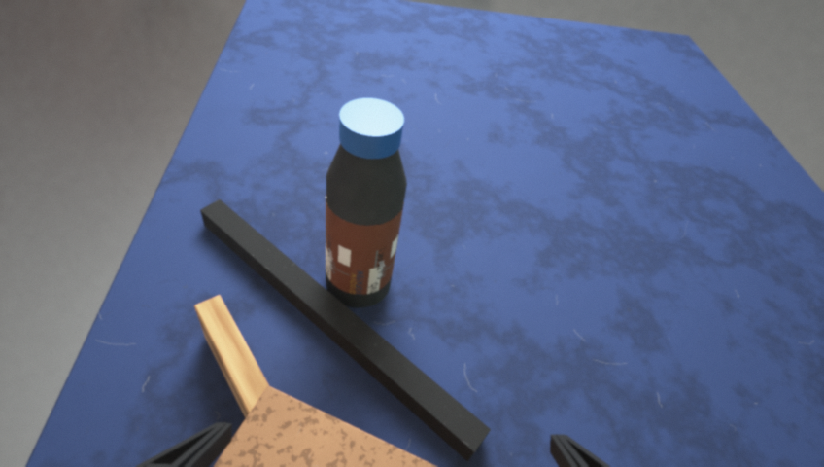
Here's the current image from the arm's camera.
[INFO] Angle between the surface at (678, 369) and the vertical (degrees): 90°
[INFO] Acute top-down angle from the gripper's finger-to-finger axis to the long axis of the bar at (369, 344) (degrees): 39°
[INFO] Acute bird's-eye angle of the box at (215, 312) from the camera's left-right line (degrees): 54°
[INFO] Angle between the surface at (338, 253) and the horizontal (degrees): 90°
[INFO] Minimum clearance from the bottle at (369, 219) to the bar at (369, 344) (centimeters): 0.6 cm
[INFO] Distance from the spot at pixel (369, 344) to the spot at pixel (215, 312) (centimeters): 8.4 cm
